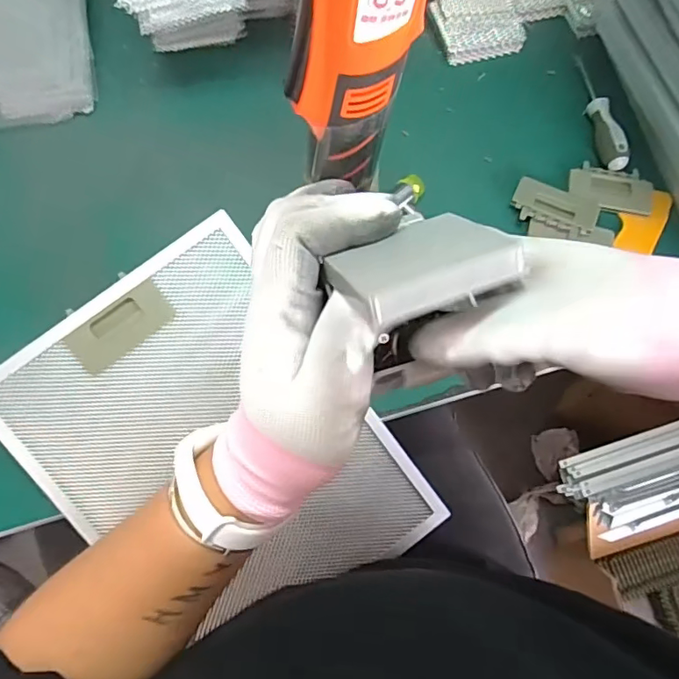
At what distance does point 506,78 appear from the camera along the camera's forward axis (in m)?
0.607

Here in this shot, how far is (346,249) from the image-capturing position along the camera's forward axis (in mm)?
213

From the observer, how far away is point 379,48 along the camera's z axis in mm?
178

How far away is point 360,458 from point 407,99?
407 mm

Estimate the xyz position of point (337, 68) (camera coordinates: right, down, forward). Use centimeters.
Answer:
(-0.1, -9.7, 18.7)

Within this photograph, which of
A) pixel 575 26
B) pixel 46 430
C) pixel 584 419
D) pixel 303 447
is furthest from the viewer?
pixel 584 419

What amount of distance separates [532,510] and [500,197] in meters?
0.782

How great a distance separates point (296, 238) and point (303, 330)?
0.122 ft

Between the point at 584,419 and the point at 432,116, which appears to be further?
the point at 584,419

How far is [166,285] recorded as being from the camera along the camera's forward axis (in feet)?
1.453

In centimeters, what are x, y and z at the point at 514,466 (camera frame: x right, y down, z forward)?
(41.2, 29.8, 123.4)

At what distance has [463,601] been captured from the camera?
10.87 inches

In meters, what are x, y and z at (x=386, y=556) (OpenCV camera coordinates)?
(0.042, 0.196, 0.473)

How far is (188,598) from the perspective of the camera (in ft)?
0.909

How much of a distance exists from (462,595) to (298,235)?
0.690 ft

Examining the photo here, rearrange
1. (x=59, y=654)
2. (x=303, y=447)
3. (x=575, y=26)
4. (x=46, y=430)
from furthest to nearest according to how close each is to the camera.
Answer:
(x=575, y=26)
(x=46, y=430)
(x=59, y=654)
(x=303, y=447)

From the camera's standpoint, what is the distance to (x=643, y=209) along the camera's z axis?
543 millimetres

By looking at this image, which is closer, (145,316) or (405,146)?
(145,316)

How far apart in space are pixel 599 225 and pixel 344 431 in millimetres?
457

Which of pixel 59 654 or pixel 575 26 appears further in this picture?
pixel 575 26

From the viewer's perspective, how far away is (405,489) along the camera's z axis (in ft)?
1.560

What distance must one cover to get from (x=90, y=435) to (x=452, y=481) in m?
0.387

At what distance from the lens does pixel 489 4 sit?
1.991ft
